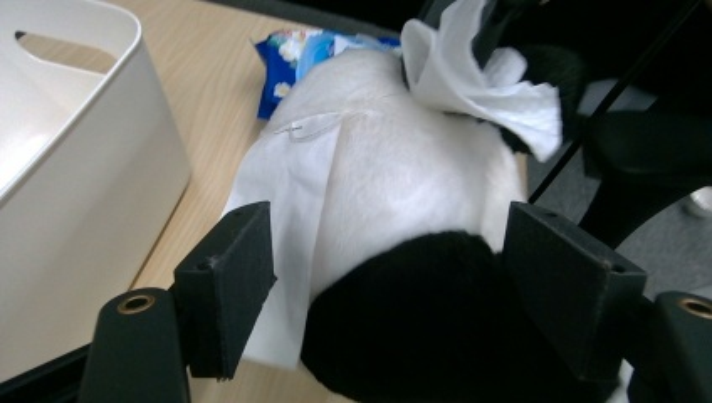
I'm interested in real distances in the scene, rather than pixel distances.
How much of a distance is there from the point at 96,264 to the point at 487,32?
9.97 inches

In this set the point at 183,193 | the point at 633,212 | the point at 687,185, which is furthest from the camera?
the point at 633,212

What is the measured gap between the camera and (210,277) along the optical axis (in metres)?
0.067

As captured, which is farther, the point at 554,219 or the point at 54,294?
the point at 54,294

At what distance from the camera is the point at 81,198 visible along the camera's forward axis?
19.9cm

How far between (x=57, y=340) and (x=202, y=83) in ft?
0.973

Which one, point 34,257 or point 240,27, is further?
point 240,27

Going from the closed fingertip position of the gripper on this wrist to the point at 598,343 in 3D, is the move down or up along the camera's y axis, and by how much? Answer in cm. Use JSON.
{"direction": "down", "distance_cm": 2.1}

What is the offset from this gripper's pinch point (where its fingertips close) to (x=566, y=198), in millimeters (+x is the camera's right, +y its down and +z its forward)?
(711, -13, 1114)

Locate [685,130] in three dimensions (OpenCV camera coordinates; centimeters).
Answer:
(36.5, -7.8, 39.7)

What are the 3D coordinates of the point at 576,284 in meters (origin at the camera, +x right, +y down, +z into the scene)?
(0.045, 0.017, 0.073)

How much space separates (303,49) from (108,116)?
0.711 feet

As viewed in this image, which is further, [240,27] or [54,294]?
[240,27]

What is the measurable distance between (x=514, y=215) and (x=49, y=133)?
15.61 inches

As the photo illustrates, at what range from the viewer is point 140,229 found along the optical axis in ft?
0.877

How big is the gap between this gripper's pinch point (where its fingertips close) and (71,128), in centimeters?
17.0

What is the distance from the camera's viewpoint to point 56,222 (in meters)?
0.186

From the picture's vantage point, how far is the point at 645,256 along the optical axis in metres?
1.162

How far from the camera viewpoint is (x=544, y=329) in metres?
0.083

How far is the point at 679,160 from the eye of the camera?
0.371 meters

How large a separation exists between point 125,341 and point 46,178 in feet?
0.539

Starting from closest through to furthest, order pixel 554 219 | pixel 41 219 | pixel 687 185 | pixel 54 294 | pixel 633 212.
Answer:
pixel 554 219 < pixel 41 219 < pixel 54 294 < pixel 687 185 < pixel 633 212

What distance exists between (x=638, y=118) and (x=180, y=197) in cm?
48.8

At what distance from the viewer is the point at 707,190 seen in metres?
1.286

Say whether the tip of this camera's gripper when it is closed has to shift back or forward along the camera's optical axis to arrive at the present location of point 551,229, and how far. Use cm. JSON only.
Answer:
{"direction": "back", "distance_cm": 3.0}

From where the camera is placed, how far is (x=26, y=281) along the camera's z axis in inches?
7.01

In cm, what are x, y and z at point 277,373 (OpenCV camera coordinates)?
(-5.4, 12.3, 25.8)
